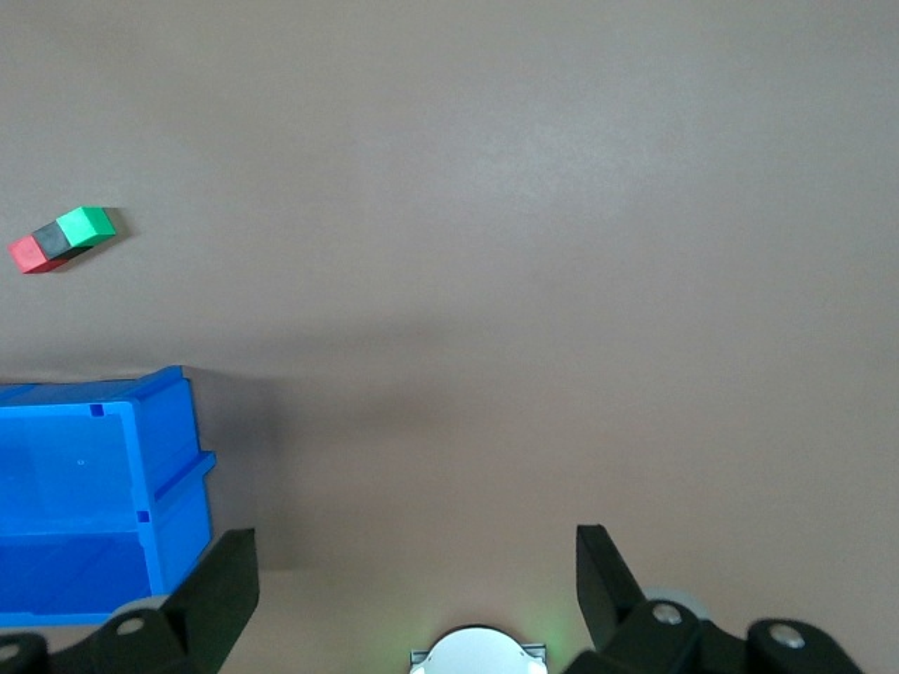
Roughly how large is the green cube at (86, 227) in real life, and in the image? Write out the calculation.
Real span ~ 4.3 cm
Edge pixels: (77, 209), (96, 245)
Span in the image = sqrt((96 - 77)**2 + (245 - 209)**2) = 41 px
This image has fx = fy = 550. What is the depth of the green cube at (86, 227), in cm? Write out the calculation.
Depth = focal length * real span / span in the image = 550 * 4.3 / 41 = 57.7 cm
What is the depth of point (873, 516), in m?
0.685
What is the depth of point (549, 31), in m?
0.589
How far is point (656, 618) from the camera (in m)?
0.103
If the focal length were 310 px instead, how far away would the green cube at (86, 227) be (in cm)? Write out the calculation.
Depth = focal length * real span / span in the image = 310 * 4.3 / 41 = 32.5 cm
